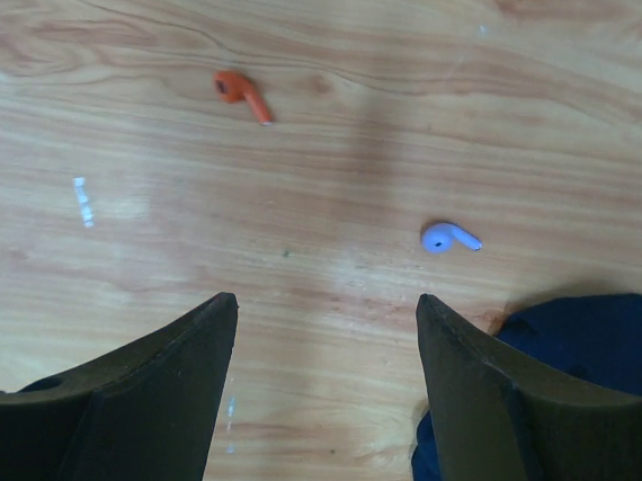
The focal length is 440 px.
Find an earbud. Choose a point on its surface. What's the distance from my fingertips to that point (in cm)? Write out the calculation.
Where the fingertips would meet: pixel (325, 306), depth ≈ 14.9 cm
Earbud: pixel (439, 237), depth ≈ 23.5 cm
Ahead = object depth - fingertip depth = 23.5 - 14.9 = 8.6 cm
Right of the fingertips ≈ 5.7 cm
Down from the fingertips ≈ -2.6 cm
Total distance = √(ahead² + right² + down²) = √(8.6² + 5.7² + (-2.6)²) = 10.6 cm
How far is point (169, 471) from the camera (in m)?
0.094
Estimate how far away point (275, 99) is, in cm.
21.6
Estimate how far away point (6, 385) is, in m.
0.252
